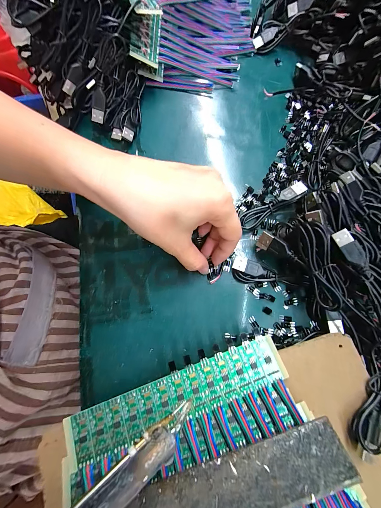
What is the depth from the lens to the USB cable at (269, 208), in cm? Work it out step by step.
Edges: (241, 226), (307, 187)
True size across the view ≈ 8.2 cm
Size in the image = √((307 - 241)² + (226 - 187)²) = 77 px
Focal length ≈ 220 px
Depth = focal length · true size / size in the image = 220 · 8.2 / 77 = 23.4 cm
